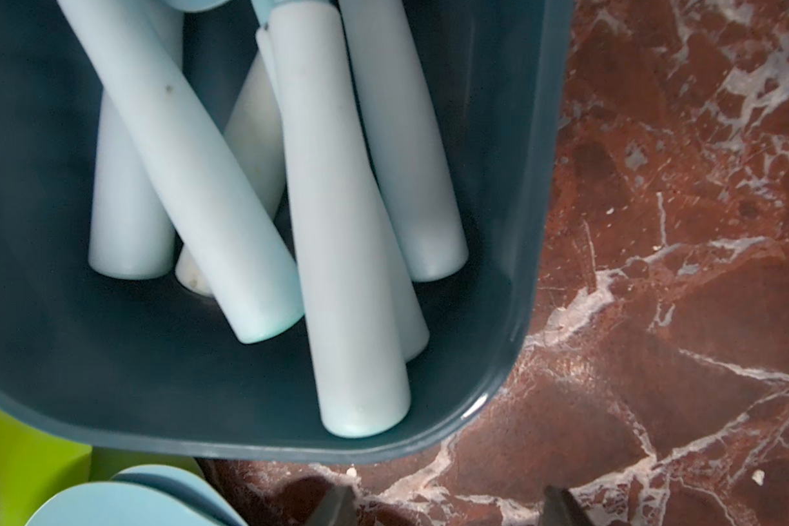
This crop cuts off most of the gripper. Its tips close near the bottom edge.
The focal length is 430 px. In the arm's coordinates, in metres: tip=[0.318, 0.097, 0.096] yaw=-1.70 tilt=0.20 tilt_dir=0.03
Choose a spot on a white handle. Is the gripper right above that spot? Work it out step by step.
White handle: pixel (216, 213)
Where the gripper would land: (453, 436)
Gap right in the image ≈ -0.068 m
Gap up in the image ≈ 0.052 m
Image right, in the arm's axes = (cos(yaw), sin(yaw)) = (cos(-1.70), sin(-1.70)) = (-0.129, -0.992)
Image up, in the arm's axes = (-sin(yaw), cos(yaw)) = (0.992, -0.129)
Move = gap right × image right + gap up × image up = -0.068 × (-0.129, -0.992) + 0.052 × (0.992, -0.129) = (0.060, 0.061) m
Target = tip + move = (0.318, 0.097) + (0.060, 0.061) = (0.378, 0.158) m
Length of the move = √(0.060² + 0.061²) = 0.086 m
Lined up (within 0.02 m)? 0.086 ≥ 0.02, so no
